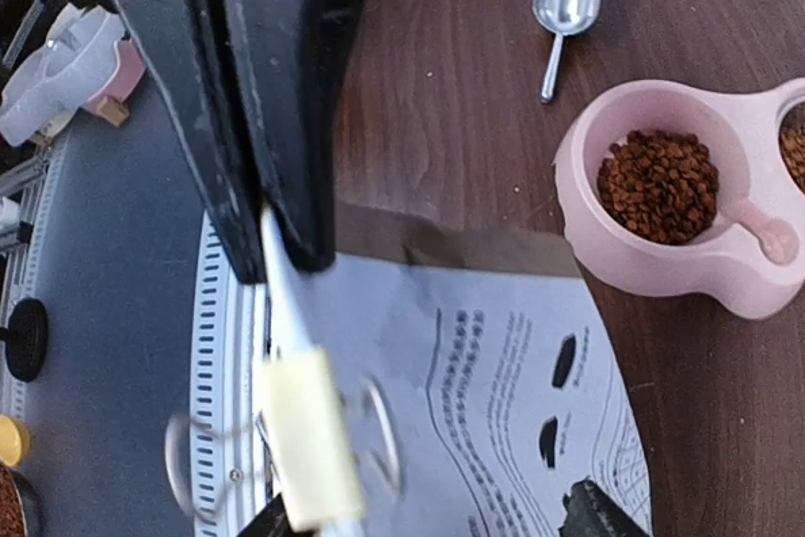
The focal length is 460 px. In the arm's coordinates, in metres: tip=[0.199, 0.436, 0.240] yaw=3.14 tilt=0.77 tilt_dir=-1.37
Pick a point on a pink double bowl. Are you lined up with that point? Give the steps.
Pink double bowl: pixel (770, 237)
Where the gripper would land, going straight down: (440, 507)
Offset right in the image ≈ 0.194 m
Offset up in the image ≈ 0.114 m
Image right, in the arm's axes = (cos(yaw), sin(yaw)) = (cos(3.14), sin(3.14)) = (-1.000, 0.002)
Image up, in the arm's axes = (-sin(yaw), cos(yaw)) = (-0.002, -1.000)
Move = offset right × image right + offset up × image up = 0.194 × (-1.000, 0.002) + 0.114 × (-0.002, -1.000) = (-0.194, -0.114) m
Goal = tip + move = (0.199, 0.436) + (-0.194, -0.114) = (0.005, 0.322) m
Length of the move = √((-0.194)² + (-0.114)²) = 0.225 m
Lined up (within 0.02 m)? 0.225 ≥ 0.02, so no
